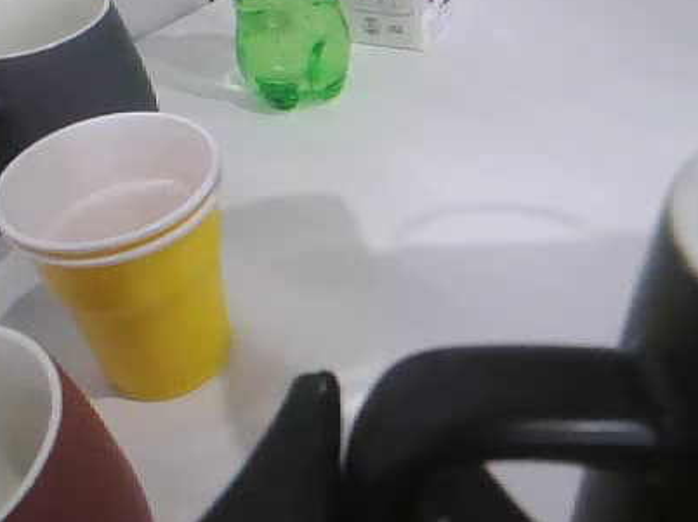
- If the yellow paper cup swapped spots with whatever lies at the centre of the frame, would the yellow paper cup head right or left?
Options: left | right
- right
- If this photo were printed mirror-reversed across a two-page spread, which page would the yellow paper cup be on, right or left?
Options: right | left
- right
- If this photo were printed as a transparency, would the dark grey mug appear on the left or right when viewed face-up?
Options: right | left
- left
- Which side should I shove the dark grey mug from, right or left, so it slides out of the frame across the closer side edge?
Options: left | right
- right
